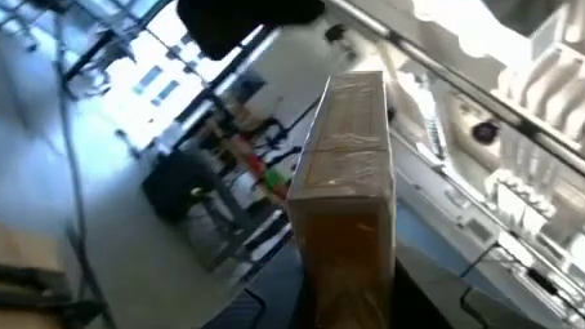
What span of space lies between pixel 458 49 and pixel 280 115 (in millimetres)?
1831

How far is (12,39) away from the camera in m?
4.393

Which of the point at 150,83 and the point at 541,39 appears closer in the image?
the point at 541,39

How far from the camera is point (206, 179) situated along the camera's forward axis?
399.1 cm

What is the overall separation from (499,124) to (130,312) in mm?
3510

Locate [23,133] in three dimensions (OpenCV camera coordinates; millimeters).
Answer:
(-1982, -225, 3191)

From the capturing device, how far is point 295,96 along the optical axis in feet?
14.622

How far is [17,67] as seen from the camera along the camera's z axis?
3994mm

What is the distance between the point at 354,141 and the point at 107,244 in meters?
3.157

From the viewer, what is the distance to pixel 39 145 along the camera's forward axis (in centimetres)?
323.2

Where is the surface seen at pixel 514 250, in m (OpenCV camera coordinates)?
(2.564, 0.992, 4.646)

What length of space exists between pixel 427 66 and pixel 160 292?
3075 mm

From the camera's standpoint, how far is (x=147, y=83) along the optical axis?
4.544 metres

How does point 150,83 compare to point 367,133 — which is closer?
point 367,133

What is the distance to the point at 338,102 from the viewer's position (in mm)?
126

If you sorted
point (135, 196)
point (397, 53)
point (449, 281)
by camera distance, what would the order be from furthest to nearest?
point (397, 53), point (135, 196), point (449, 281)

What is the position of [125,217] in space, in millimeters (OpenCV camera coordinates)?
(-1327, 424, 3388)

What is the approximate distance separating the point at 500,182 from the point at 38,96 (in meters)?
4.701

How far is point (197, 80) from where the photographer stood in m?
4.539

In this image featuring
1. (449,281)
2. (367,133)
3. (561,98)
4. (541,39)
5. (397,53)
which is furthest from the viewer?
(397,53)

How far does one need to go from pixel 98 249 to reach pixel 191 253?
1057 millimetres

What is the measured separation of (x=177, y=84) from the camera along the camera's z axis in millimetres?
4544

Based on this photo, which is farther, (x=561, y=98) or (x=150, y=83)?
(x=150, y=83)
